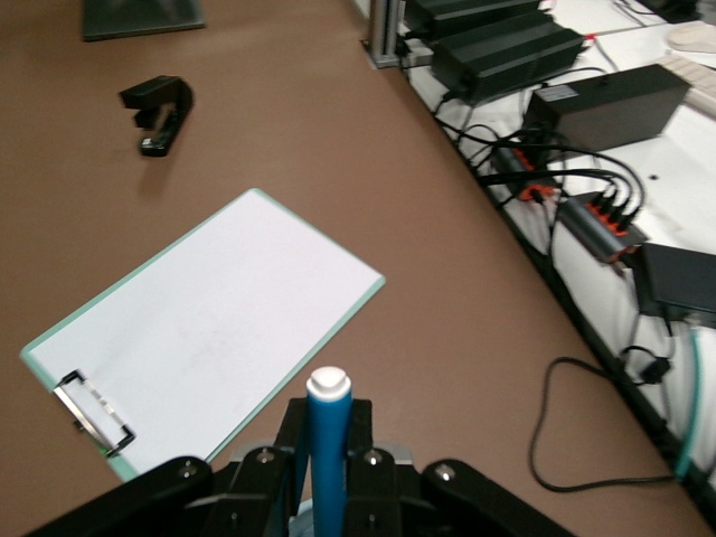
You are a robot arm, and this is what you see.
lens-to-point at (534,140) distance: 570 mm
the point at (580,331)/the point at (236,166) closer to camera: the point at (580,331)
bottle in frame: NO
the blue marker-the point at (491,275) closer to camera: the blue marker
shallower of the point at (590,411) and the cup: not found
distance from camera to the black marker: not in this picture
